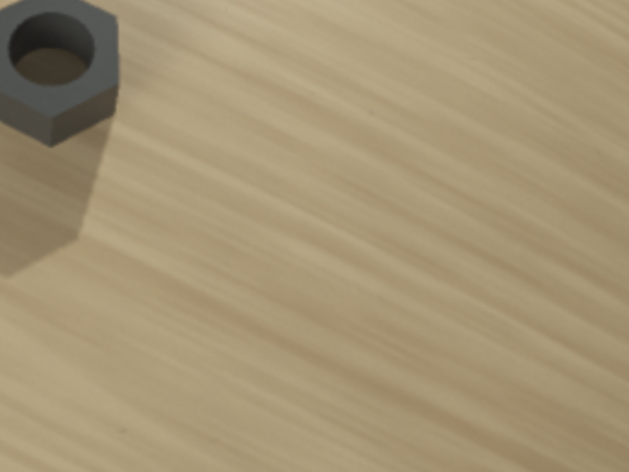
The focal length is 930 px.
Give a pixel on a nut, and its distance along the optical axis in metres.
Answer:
(64, 32), 0.264 metres

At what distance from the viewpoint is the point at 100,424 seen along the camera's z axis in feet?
0.786

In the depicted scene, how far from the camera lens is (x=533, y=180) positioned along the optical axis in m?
0.304

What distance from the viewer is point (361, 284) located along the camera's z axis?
274 mm

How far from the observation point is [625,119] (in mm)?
325
